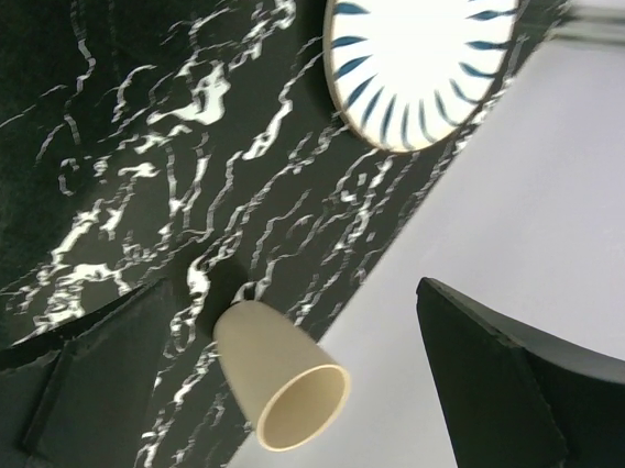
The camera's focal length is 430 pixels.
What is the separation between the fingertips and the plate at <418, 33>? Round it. 28 centimetres.
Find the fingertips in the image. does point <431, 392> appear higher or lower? Lower.
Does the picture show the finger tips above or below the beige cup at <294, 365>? Above.
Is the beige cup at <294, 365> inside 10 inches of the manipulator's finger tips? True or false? True.
